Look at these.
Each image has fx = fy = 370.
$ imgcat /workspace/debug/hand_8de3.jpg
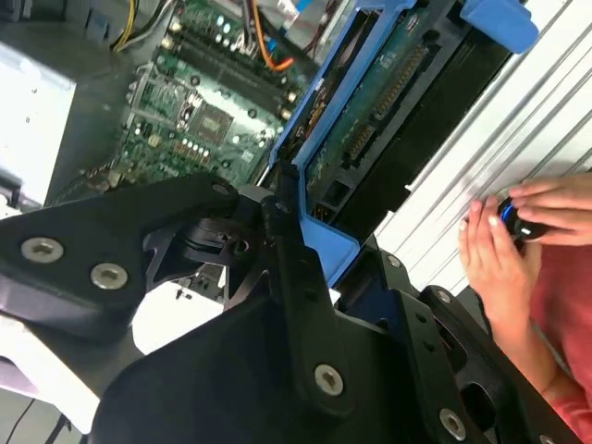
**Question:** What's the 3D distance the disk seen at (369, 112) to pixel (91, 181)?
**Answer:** Around 391mm.

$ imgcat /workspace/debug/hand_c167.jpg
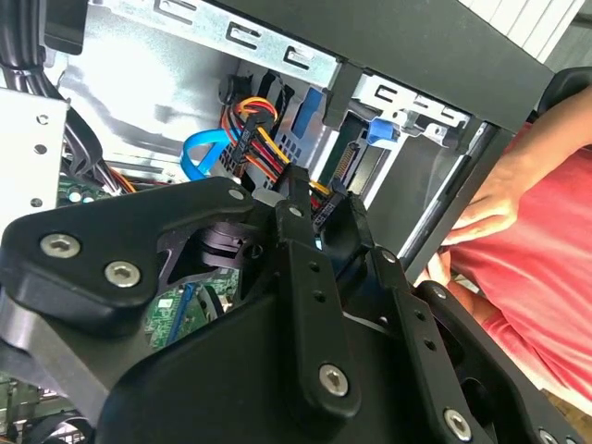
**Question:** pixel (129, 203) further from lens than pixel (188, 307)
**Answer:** No.

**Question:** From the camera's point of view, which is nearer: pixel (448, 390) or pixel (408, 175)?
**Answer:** Pixel (448, 390).

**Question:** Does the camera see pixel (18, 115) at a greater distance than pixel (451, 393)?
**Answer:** Yes.

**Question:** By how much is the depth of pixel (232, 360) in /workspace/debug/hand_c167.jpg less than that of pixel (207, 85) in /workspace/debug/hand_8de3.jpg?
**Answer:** 361mm.

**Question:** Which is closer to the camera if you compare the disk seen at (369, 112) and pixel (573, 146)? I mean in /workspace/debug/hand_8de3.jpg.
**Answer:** The disk seen at (369, 112).

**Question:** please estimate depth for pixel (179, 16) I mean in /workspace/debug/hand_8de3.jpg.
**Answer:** Around 392mm.

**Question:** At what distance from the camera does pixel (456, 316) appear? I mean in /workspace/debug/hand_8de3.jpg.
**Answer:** Around 109mm.

